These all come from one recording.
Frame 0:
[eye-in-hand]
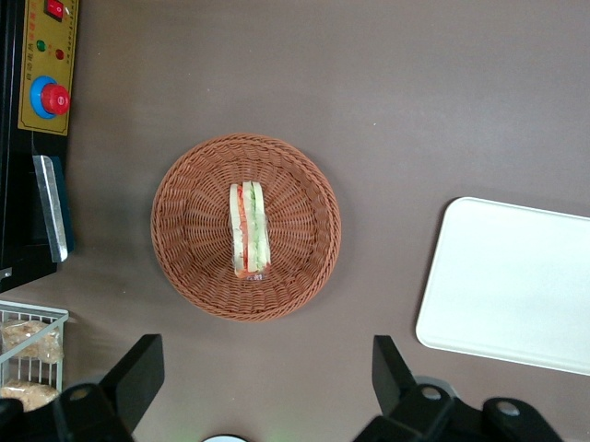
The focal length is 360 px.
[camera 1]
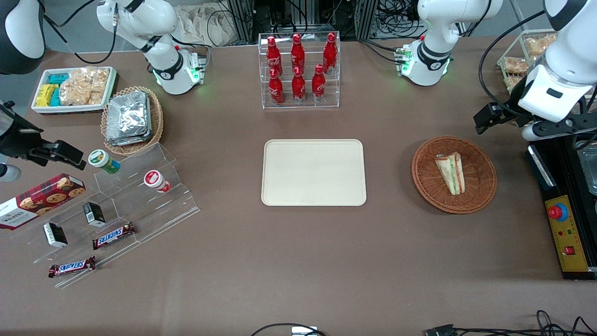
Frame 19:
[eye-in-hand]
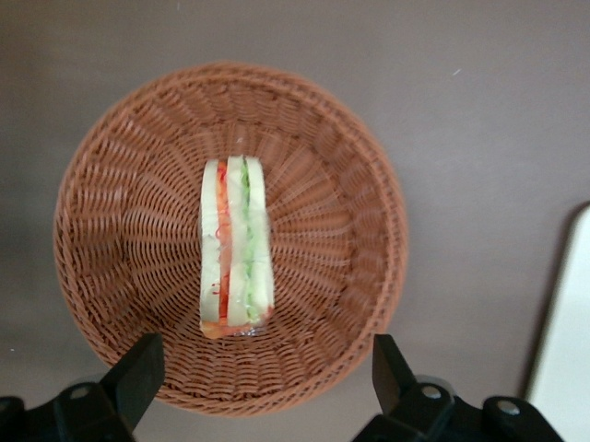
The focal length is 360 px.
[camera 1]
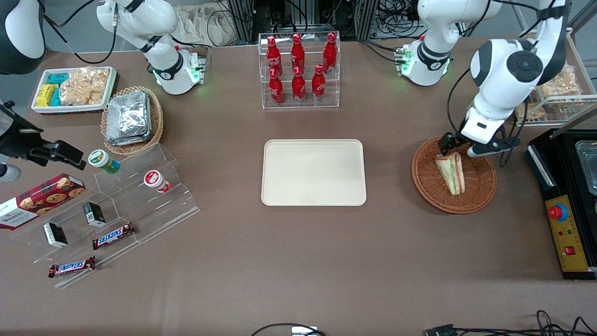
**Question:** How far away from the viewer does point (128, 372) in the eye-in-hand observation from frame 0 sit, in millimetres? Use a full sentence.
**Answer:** Seen from the camera, point (128, 372) in the eye-in-hand observation from frame 0 lies at a depth of 116 mm.

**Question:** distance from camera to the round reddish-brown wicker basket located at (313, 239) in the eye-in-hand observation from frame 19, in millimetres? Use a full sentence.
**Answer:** The camera is separated from the round reddish-brown wicker basket located at (313, 239) in the eye-in-hand observation from frame 19 by 331 mm.

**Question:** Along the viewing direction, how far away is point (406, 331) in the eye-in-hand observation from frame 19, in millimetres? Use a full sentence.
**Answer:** Point (406, 331) in the eye-in-hand observation from frame 19 appears at a camera distance of 351 mm.

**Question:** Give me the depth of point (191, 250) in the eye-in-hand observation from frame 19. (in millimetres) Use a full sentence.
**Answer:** The picture puts point (191, 250) in the eye-in-hand observation from frame 19 at a depth of 339 mm.

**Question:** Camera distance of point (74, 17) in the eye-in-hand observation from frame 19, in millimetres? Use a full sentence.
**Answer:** From where the picture was taken, point (74, 17) in the eye-in-hand observation from frame 19 is about 336 mm away.

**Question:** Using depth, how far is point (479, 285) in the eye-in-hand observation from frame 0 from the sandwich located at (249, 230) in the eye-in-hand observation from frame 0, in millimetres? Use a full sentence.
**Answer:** The straight-line distance between point (479, 285) in the eye-in-hand observation from frame 0 and the sandwich located at (249, 230) in the eye-in-hand observation from frame 0 is 396 mm.

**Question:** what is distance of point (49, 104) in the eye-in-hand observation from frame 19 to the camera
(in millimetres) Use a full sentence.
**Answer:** The picture puts point (49, 104) in the eye-in-hand observation from frame 19 at a depth of 343 mm.

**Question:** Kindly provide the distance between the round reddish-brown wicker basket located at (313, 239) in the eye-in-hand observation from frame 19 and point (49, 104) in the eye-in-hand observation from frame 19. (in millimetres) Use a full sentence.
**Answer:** The actual distance between the round reddish-brown wicker basket located at (313, 239) in the eye-in-hand observation from frame 19 and point (49, 104) in the eye-in-hand observation from frame 19 is close to 287 mm.

